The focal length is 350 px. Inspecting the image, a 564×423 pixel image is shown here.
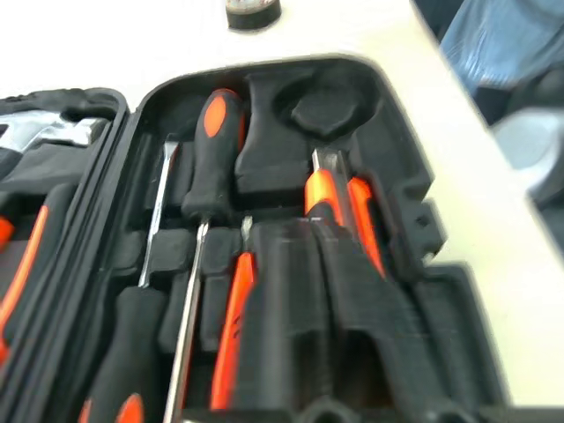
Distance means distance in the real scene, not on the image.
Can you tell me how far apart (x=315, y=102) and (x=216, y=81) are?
64 millimetres

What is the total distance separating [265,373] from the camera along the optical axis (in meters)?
0.061

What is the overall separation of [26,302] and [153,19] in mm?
303

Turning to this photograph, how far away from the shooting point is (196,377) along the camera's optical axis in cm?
12.5

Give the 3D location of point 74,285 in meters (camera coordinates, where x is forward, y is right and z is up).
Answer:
(0.139, -0.083, -0.029)

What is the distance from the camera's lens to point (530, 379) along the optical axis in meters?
0.127

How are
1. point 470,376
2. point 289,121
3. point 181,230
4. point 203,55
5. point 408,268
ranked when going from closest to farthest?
point 470,376
point 408,268
point 181,230
point 289,121
point 203,55

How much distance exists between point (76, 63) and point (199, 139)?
210 millimetres

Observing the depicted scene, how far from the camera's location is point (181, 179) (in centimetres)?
18.0

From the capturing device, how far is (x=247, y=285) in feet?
0.442

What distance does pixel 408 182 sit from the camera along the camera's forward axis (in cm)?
14.5

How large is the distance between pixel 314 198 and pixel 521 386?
0.102m

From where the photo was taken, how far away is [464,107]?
0.688 feet

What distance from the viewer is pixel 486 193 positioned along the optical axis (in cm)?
17.4

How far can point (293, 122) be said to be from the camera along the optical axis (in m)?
0.191

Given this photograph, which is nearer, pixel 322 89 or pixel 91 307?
pixel 91 307

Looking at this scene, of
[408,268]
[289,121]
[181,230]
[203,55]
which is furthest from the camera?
[203,55]

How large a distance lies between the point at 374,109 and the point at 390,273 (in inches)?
3.76

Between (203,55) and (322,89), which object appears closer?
(322,89)

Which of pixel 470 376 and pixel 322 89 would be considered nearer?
pixel 470 376

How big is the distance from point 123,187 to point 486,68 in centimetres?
87.5

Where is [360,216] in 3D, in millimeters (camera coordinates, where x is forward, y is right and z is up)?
(142, 32, -2)

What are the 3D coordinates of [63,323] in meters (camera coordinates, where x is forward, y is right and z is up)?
(0.130, -0.082, -0.042)
